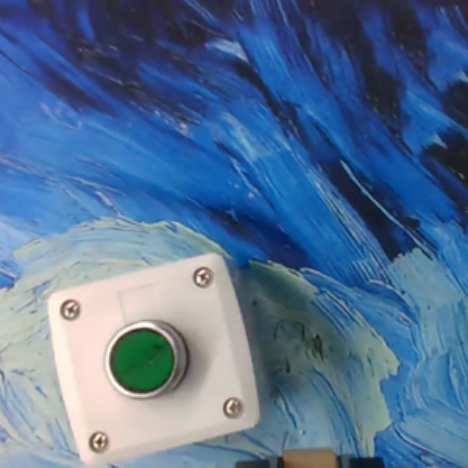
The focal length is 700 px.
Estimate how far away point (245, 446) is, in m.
0.328
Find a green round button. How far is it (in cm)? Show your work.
Pixel: (141, 356)
Endpoints: (109, 360), (175, 360)
Size in the image = 175 - 109 = 66 px
Physical size ~ 2.3 cm
Depth = focal length * physical size / size in the image = 700 * 2.3 / 66 = 24.4 cm
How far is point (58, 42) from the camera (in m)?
0.344
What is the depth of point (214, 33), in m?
0.342
